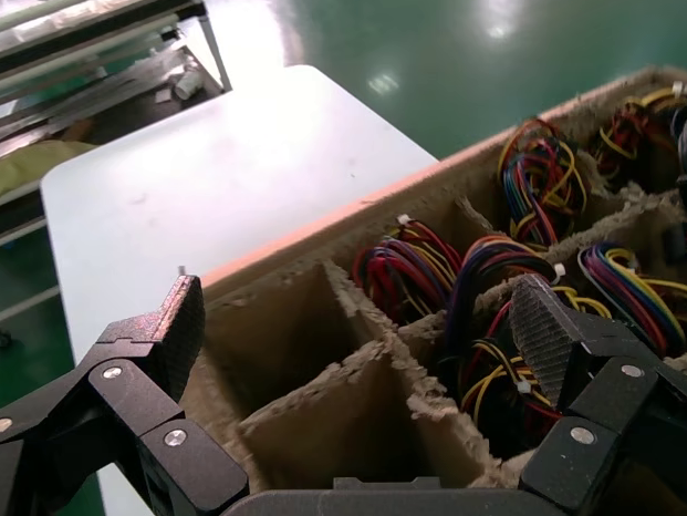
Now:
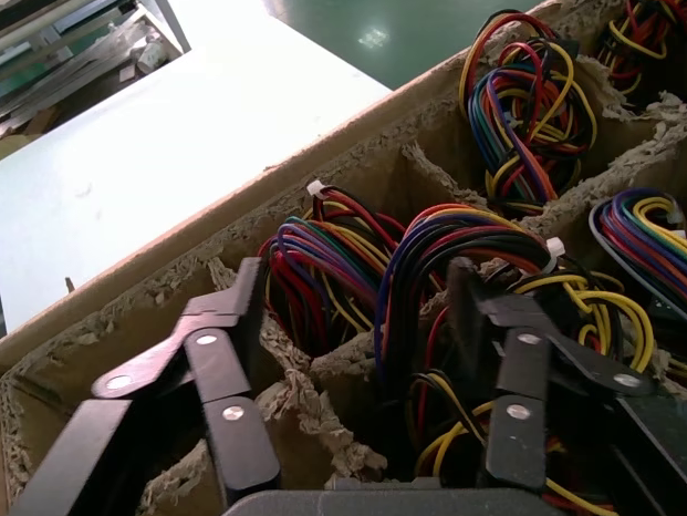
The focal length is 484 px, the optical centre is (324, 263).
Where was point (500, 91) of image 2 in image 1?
[525, 168]
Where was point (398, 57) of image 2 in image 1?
[408, 105]
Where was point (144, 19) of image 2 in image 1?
[184, 48]
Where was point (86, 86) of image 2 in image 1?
[123, 103]
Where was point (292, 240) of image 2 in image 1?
[390, 251]
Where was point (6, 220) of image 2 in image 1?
[65, 217]
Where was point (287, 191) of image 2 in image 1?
[378, 219]
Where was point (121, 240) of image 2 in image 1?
[173, 246]
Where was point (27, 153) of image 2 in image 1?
[84, 161]
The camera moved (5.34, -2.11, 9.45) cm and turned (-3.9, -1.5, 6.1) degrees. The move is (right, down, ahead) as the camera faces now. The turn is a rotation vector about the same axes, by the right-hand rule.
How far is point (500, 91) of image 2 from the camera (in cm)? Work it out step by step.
Match in image 1: (525, 168)
Lens distortion: small
Corrected for the turn = (525, 168) rotated by (3.9, 1.5, -6.1) degrees = (530, 110)
Shift in x = 530 - 500 = 30 px
Pixels from centre = 530 - 324 = 206 px
Depth = (focal length * move right - pixels from centre * move ahead) / shift = (484 * 5.34 - 206 * 9.45) / 30 = (2584.56 - 1946.7) / 30 = 637.86 / 30 = 21.3 cm
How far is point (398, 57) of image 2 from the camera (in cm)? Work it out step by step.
Match in image 1: (408, 105)
Lens distortion: small
Corrected for the turn = (408, 105) rotated by (3.9, 1.5, -6.1) degrees = (404, 58)
Shift in x = 404 - 398 = 6 px, too small to triangulate
Depth by eye ≈ 197.2 cm
